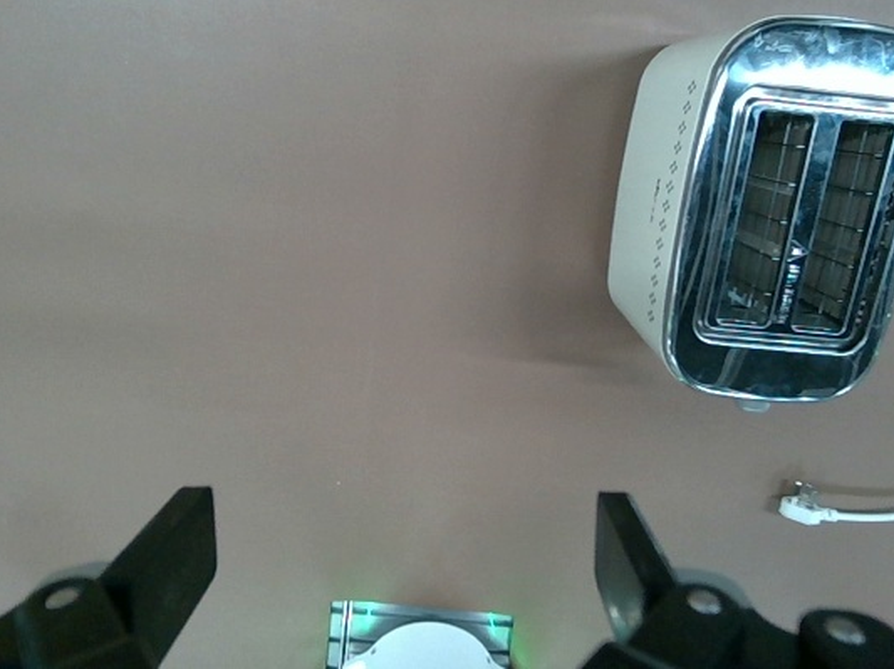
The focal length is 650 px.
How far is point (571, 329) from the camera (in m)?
0.617
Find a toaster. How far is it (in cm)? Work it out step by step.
Position in the image: (787, 133)
Edge pixels: (728, 395), (809, 18)
Apparent size = sqrt((809 - 728)^2 + (395 - 18)^2) = 386 px
Physical size: about 24.4 cm
Distance = focal length * physical size / apparent size = 650 * 24.4 / 386 = 41.1 cm
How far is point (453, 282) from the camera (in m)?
0.602
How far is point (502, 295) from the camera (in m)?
0.607
